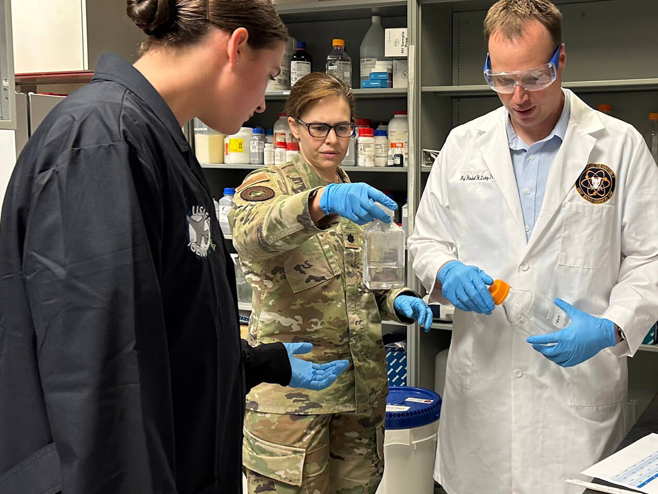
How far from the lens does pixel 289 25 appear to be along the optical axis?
3.68m

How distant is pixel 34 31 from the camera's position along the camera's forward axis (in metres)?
3.42

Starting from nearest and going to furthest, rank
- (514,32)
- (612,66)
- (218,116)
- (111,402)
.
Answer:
(111,402) < (218,116) < (514,32) < (612,66)

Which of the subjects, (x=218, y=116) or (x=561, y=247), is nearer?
(x=218, y=116)

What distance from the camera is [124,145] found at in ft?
2.99

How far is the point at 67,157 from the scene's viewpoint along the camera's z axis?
893 millimetres

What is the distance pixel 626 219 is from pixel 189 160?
47.6 inches

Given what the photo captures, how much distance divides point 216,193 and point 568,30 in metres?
1.85

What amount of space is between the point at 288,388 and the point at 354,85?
2.04m

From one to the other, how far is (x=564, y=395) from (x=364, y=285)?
586 millimetres

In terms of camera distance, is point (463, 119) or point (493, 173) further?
point (463, 119)

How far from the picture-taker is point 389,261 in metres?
2.19

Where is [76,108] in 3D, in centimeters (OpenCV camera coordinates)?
(-32, -18, 93)

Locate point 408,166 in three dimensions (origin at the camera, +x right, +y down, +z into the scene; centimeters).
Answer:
(34, -34, 315)

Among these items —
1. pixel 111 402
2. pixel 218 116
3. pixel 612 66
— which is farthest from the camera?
pixel 612 66

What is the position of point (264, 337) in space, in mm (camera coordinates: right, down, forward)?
(-174, 245, 1987)

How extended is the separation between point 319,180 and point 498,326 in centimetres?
63

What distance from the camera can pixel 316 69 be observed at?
143 inches

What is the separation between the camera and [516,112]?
6.10 ft

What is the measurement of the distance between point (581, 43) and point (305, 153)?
171 centimetres

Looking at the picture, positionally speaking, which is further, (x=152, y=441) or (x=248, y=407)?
(x=248, y=407)

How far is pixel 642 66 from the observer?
311 cm

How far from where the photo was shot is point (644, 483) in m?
1.25
